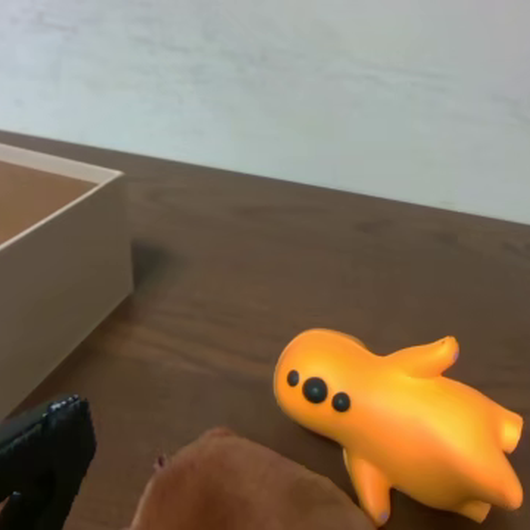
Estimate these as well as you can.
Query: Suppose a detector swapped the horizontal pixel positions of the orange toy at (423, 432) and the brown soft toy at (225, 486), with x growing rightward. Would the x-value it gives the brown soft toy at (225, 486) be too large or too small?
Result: too large
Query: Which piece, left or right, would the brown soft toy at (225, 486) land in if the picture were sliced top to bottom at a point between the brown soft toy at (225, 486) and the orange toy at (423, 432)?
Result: left
